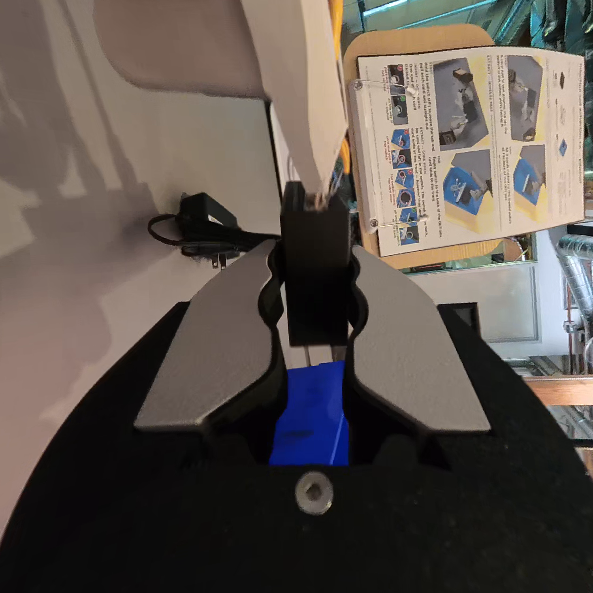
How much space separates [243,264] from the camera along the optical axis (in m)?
0.110

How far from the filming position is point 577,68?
48.4cm

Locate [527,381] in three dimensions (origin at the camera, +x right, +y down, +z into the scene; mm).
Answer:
(2014, 724, 2707)

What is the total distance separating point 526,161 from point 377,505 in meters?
0.607

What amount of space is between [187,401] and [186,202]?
8.40 inches

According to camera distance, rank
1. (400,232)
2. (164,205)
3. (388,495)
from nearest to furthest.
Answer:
(388,495) < (164,205) < (400,232)

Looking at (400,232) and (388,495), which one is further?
(400,232)

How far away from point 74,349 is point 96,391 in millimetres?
132

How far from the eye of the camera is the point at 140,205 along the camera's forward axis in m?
0.226

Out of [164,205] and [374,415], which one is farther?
[164,205]

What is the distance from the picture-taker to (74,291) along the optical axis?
18.0 centimetres

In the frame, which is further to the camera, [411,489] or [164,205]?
[164,205]

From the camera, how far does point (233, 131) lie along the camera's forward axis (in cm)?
36.0

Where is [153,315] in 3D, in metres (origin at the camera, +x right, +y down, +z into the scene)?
(-0.099, 0.012, 0.232)

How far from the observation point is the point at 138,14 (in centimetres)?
7.5

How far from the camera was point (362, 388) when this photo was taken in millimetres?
70

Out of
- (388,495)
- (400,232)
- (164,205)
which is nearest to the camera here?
(388,495)

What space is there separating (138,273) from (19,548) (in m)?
0.191

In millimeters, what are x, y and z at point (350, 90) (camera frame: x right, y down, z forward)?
(76, -290, 418)

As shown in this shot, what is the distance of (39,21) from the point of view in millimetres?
167

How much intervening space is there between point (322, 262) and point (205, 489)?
0.076m

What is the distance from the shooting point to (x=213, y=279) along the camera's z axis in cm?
10.4

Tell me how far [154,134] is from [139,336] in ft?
0.496
